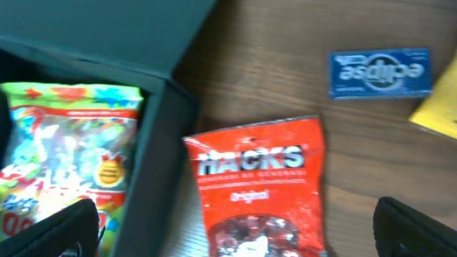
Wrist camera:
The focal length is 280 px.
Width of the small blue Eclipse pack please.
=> It measures about 0.039 metres.
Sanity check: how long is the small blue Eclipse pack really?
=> around 0.078 metres
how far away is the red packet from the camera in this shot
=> Maybe 0.219 metres.
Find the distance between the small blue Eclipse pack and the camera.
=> That's 0.225 metres.
